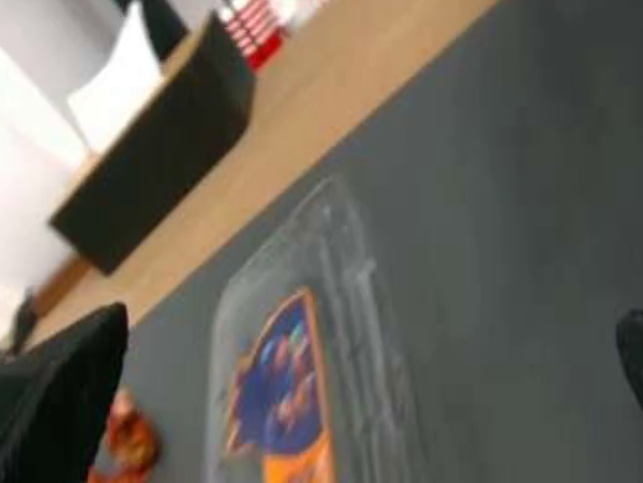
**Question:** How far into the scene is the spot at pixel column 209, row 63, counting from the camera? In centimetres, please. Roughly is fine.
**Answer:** The spot at pixel column 209, row 63 sits about 57 centimeters away.

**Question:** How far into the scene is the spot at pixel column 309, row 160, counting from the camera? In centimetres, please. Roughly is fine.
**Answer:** The spot at pixel column 309, row 160 sits about 46 centimeters away.

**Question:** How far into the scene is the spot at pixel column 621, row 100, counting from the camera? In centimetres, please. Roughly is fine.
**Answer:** The spot at pixel column 621, row 100 sits about 26 centimeters away.

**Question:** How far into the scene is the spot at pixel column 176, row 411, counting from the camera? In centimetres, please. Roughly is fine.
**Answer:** The spot at pixel column 176, row 411 sits about 40 centimeters away.

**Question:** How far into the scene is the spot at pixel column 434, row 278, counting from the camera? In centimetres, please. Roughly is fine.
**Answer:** The spot at pixel column 434, row 278 sits about 29 centimeters away.

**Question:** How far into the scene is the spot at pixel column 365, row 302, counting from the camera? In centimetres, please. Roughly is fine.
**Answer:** The spot at pixel column 365, row 302 sits about 31 centimeters away.

